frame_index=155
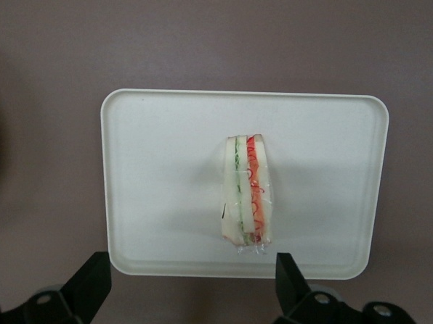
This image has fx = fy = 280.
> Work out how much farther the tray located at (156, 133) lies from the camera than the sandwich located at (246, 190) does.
Around 5 cm deeper.
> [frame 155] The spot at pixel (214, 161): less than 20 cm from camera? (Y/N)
N
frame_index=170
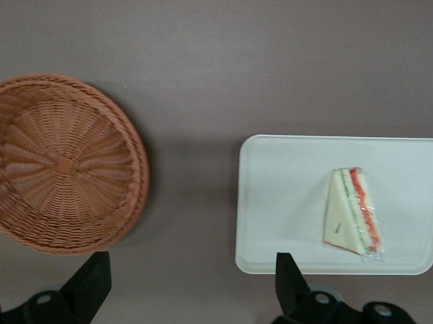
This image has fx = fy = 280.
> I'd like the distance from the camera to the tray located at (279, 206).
About 51 cm from the camera.
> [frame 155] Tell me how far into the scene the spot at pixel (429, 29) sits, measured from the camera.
36 cm, roughly.
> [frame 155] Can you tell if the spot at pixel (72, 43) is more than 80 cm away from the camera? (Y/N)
N
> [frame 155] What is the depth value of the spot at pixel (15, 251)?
Approximately 42 cm.
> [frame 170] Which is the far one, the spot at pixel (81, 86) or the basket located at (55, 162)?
the basket located at (55, 162)
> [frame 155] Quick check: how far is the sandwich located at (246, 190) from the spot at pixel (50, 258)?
32 cm
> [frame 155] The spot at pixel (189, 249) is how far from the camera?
Looks like 41 cm.
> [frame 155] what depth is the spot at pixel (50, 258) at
Somewhere near 42 cm.
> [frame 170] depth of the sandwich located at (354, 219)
I'd estimate 44 cm.
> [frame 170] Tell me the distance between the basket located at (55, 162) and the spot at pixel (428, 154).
I get 64 cm.
